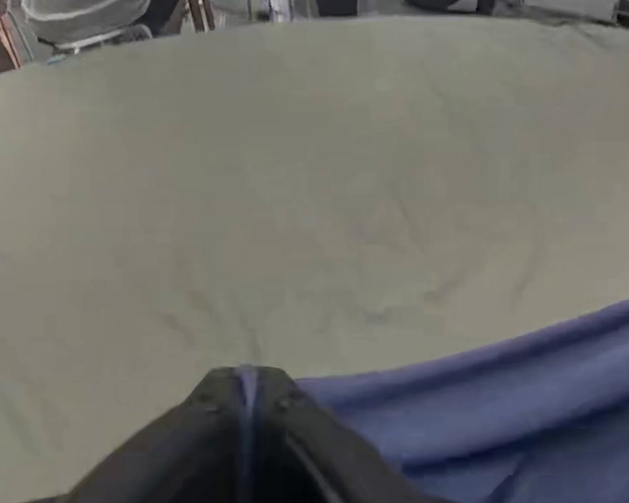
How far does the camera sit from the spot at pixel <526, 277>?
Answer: 0.336 m
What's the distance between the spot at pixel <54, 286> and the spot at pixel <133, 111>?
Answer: 0.347 m
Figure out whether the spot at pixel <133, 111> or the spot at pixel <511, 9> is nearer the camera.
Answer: the spot at pixel <133, 111>
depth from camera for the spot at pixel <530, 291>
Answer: 0.326 m
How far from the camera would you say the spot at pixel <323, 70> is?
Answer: 0.634 m
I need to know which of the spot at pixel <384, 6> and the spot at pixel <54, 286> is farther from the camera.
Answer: the spot at pixel <384, 6>
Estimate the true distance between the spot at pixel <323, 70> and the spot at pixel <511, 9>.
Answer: 3.020 m
